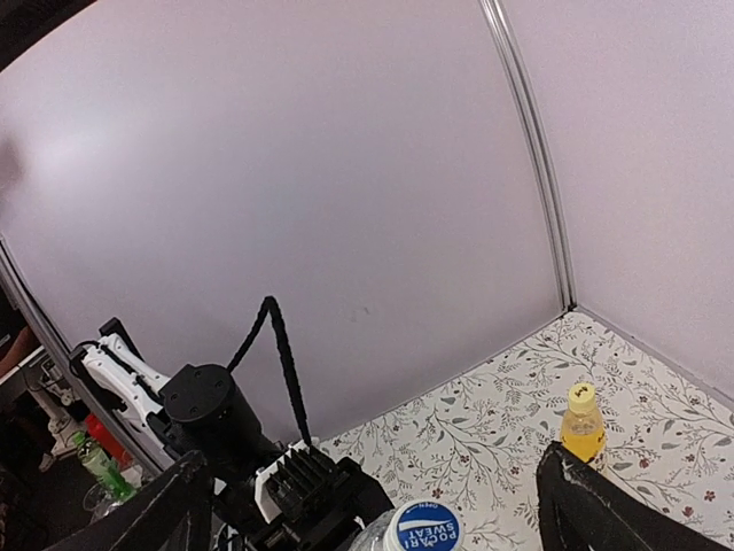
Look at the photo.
Q1. Based on this wrist cam shot, is the yellow bottle seen at (582,425) left of where the TCP is now? Yes or no?
A1. No.

Q2. Q: lateral offset of the blue-white cap seen at (427,525) from the end effector's fingertips. Roughly is fine.
A2. Right: 21 millimeters.

Q3. From the fingertips, how far forward (along the gripper axis) is the blue-white cap seen at (427,525)? Roughly is fine.
A3. Approximately 12 millimeters.

Q4. I want to know how far the yellow bottle seen at (582,425) is from the camera. Roughly is fine.
A4. Approximately 354 millimeters.

Q5. Up or down in the image to point at the blue-white cap seen at (427,525)?
A5. Down.

